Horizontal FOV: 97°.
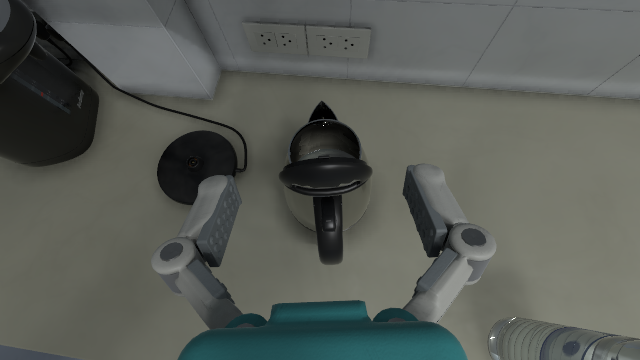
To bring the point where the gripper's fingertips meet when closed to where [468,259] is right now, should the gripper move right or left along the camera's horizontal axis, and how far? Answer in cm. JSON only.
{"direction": "right", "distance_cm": 4.3}

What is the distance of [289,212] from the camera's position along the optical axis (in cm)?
53.8

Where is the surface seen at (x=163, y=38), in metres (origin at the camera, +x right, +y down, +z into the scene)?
(-0.266, -0.240, 0.481)

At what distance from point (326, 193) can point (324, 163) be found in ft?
0.155

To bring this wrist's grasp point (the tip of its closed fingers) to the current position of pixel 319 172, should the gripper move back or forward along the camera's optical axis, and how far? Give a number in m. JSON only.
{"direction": "forward", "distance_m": 0.123}

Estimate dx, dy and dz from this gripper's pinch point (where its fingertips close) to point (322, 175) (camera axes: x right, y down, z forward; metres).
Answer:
(0.002, -0.005, 0.126)

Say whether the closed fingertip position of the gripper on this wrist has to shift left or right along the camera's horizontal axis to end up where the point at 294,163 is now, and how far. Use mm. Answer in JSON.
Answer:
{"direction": "left", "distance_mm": 23}

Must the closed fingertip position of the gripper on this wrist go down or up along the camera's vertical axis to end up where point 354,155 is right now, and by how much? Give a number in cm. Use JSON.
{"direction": "up", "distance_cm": 4.5}

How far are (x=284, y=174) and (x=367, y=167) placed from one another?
0.077 metres

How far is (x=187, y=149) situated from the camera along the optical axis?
575 mm

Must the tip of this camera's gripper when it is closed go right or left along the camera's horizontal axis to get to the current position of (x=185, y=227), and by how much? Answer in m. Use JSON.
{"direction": "left", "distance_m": 0.046}

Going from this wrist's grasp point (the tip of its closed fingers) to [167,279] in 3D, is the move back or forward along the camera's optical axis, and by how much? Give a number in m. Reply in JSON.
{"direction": "back", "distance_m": 0.034}

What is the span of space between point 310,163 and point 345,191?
0.053 metres

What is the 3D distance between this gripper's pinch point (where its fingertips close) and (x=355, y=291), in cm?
41.4

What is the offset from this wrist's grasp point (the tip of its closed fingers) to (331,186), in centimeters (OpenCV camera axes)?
(1.1, 0.5, 14.2)

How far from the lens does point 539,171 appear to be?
1.772 feet

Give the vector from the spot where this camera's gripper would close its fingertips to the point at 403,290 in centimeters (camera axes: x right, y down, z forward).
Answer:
(14.1, 18.6, 36.0)

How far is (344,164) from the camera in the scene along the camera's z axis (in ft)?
0.800

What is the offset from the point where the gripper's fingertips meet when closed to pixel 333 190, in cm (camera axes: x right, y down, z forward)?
(1.3, 0.9, 16.0)

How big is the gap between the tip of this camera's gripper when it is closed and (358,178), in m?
0.146
